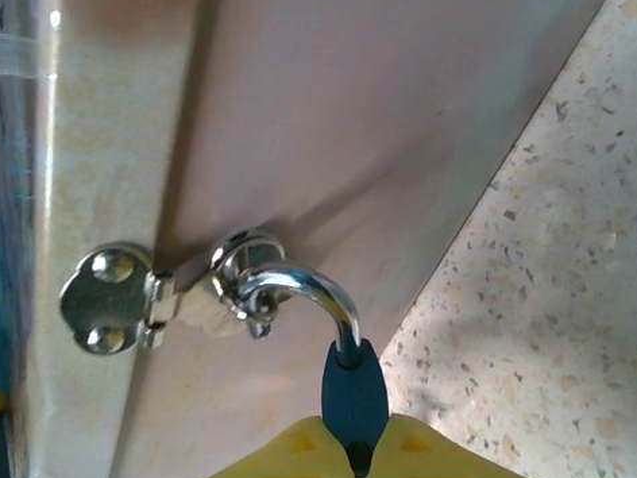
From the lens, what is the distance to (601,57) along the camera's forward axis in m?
0.09

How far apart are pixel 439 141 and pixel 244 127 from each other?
3.9cm

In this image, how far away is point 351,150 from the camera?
0.09 m

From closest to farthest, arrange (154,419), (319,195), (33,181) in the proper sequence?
1. (33,181)
2. (319,195)
3. (154,419)

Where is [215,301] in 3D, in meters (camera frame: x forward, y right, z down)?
(0.092, -0.017, 0.011)

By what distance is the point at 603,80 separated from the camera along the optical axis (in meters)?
0.09

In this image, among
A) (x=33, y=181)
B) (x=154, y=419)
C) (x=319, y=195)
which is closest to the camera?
(x=33, y=181)

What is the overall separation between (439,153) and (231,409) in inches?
2.94

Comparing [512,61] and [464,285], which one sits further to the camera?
[464,285]

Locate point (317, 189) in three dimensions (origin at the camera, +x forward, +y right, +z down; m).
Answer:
(0.088, 0.000, -0.008)

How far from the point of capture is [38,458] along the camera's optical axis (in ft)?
0.34

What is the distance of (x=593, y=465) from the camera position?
95mm

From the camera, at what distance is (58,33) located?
2.18 inches

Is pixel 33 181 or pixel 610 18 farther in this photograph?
pixel 610 18

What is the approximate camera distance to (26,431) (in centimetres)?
10.4

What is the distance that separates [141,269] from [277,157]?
2.6 cm

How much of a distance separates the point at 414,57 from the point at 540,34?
0.089 feet

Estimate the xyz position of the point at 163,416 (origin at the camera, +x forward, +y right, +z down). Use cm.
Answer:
(11.2, -3.2, 3.7)

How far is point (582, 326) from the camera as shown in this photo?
9.7 centimetres

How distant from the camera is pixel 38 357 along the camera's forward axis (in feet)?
0.28

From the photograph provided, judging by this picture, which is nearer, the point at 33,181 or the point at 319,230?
the point at 33,181

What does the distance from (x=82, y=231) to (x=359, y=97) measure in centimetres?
4.3

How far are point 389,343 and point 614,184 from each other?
0.242ft
